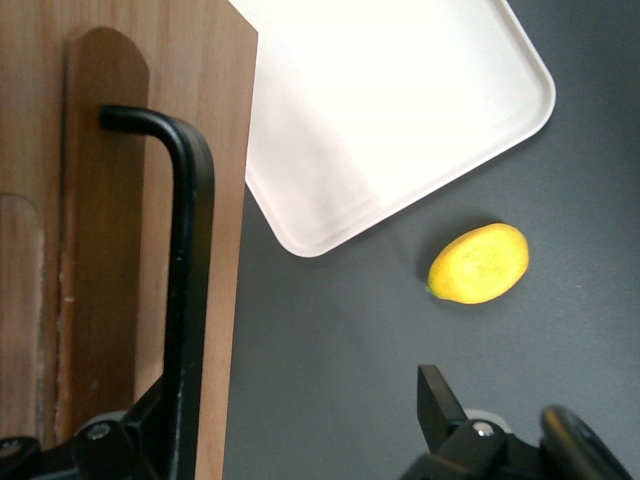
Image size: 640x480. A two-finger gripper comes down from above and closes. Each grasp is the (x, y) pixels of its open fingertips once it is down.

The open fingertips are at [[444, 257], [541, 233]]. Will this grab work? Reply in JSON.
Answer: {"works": false, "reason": "finger_hits_object"}

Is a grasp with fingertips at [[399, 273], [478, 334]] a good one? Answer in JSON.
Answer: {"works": false, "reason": "slips"}

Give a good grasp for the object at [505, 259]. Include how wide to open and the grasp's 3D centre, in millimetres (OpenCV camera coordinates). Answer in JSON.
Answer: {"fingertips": [[445, 229], [503, 297]], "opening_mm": 77, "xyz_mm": [130, 20, 335]}

